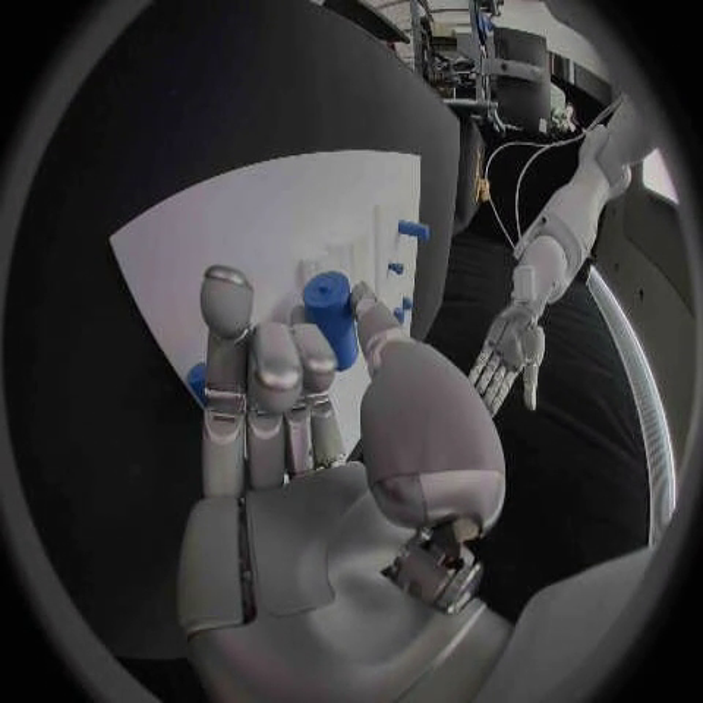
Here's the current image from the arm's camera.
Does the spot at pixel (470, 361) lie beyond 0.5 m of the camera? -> yes
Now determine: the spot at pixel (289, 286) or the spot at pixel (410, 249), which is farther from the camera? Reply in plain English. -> Checking the spot at pixel (289, 286) against the spot at pixel (410, 249), the farther from the camera turns out to be the spot at pixel (410, 249).
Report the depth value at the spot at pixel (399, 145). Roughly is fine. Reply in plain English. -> Seen from the camera, the spot at pixel (399, 145) lies at a depth of 0.20 m.
